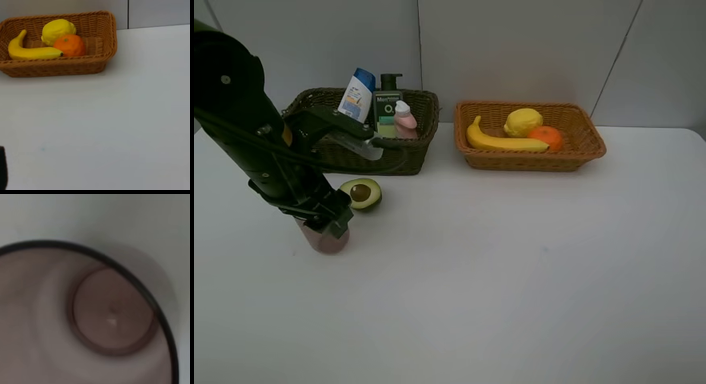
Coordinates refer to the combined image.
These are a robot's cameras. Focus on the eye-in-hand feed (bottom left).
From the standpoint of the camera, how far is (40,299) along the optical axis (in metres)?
0.22

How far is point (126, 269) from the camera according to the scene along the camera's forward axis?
0.21 m

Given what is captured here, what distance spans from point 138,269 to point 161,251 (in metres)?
0.01

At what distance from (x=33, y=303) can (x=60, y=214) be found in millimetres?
42

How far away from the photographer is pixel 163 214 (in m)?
0.21

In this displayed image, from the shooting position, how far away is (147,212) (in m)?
0.21

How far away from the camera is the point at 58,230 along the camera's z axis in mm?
216

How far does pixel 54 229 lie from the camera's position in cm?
21.6

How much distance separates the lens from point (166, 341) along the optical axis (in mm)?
213

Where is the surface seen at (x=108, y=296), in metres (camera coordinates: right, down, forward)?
(0.006, 0.003, 0.217)

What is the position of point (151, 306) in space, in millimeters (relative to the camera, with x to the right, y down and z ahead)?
(26, 8, 213)

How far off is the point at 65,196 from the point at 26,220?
2.1cm

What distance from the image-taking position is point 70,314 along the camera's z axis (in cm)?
22.1

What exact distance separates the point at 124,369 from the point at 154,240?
63mm
